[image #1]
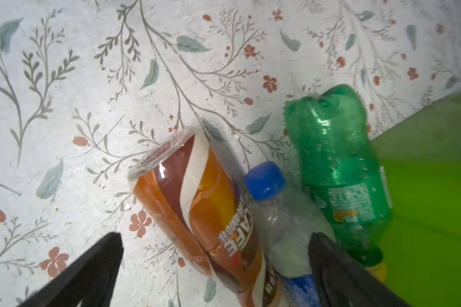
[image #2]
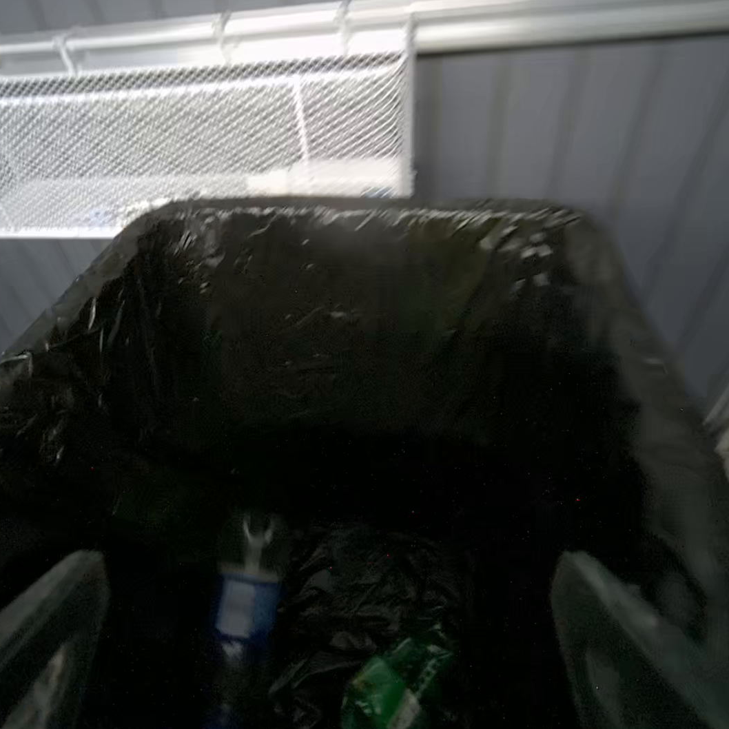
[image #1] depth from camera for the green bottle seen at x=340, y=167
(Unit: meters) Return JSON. {"result_m": 0.148}
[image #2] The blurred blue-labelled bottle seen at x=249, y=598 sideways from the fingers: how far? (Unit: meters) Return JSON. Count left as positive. {"left_m": 0.074}
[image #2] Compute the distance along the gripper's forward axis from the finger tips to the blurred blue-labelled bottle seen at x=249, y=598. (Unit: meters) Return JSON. {"result_m": 0.218}
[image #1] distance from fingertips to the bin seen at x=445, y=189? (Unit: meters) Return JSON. {"result_m": 0.162}
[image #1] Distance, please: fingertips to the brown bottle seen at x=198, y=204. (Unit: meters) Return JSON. {"result_m": 0.023}
